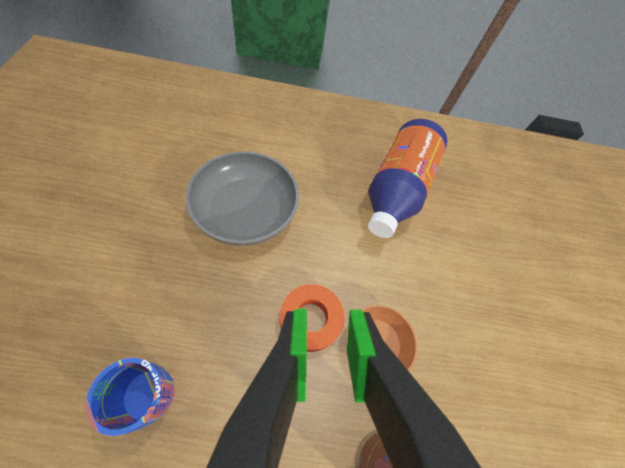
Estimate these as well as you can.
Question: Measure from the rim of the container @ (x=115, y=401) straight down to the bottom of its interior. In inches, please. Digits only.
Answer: 1.9

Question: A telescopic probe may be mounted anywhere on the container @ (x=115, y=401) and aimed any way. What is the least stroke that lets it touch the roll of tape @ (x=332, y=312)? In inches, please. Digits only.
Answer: 4.1

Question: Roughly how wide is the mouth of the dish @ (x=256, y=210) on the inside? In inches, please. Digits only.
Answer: 4.7

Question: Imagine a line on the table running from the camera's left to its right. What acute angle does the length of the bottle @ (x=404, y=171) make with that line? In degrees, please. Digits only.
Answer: 63

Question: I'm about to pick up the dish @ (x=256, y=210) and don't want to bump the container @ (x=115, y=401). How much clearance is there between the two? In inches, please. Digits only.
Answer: 5.0

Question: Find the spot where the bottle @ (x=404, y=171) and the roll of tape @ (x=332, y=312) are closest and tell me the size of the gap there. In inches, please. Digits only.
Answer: 3.4

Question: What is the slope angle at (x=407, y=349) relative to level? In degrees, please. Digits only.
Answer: 61

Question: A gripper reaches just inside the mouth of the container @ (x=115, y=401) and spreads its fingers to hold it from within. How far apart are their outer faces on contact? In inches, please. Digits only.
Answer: 1.8

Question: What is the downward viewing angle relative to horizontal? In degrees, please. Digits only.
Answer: 62

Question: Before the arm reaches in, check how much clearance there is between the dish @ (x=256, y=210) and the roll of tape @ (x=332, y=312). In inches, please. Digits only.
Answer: 2.4

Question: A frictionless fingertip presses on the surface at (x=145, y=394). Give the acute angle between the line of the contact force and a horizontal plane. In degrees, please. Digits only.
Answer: 90

